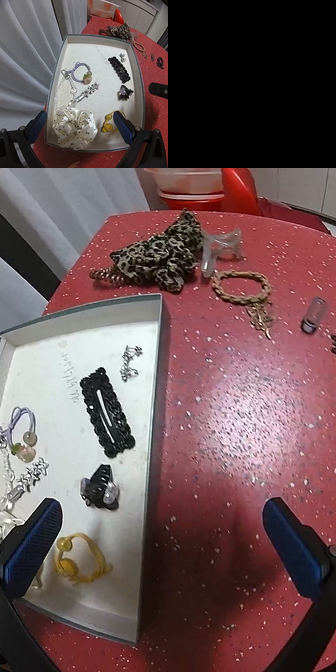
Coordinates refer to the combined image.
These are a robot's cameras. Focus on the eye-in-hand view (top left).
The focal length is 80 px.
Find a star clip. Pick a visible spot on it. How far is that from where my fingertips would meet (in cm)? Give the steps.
Where the fingertips would meet: at (79, 108), depth ≈ 13.1 cm
Star clip: at (89, 90), depth ≈ 18.1 cm
Ahead = object depth − fingertip depth = 18.1 − 13.1 = 5.0 cm
Right of the fingertips ≈ 2.1 cm
Down from the fingertips ≈ -2.8 cm
Straight-line distance = √(ahead² + right² + down²) = √(5.0² + 2.1² + (-2.8)²) = 6.1 cm
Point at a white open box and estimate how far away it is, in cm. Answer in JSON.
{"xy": [97, 51], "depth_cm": 21.4}
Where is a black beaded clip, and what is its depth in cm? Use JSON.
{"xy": [119, 69], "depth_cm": 18.6}
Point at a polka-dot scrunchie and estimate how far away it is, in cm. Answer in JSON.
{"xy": [75, 128], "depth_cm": 14.8}
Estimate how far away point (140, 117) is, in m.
0.14
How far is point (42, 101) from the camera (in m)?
0.49
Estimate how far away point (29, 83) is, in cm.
29.0
